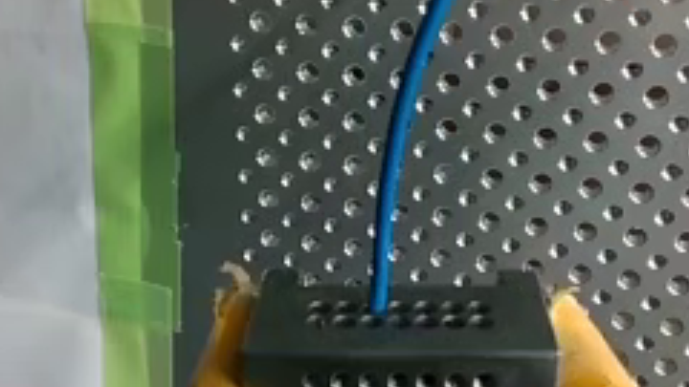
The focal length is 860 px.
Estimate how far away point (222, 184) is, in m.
0.390
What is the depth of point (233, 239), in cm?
40.1
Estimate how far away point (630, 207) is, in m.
0.352
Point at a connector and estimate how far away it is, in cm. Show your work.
Position in the image: (400, 359)
Edges: (248, 341), (552, 341)
Apparent size = 552 − 248 = 304 px
Physical size ≈ 4.3 cm
Distance from the camera = focal length × physical size ÷ apparent size = 860 × 4.3 ÷ 304 = 12.2 cm
